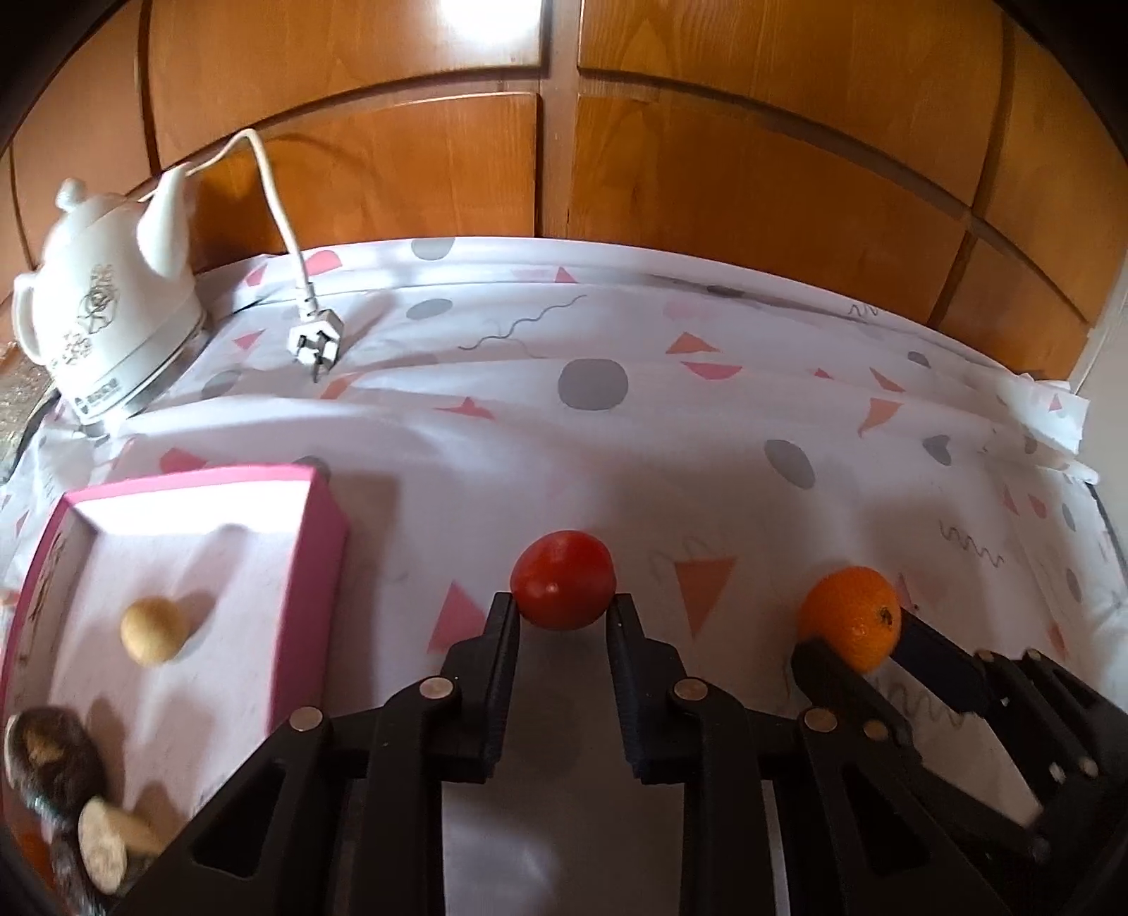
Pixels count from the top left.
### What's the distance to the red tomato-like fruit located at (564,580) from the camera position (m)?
0.113

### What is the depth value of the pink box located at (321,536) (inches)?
4.8

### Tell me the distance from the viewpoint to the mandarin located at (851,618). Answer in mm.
112

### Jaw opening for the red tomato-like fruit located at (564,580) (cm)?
2.9

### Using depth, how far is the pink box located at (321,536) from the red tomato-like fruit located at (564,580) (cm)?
7.8

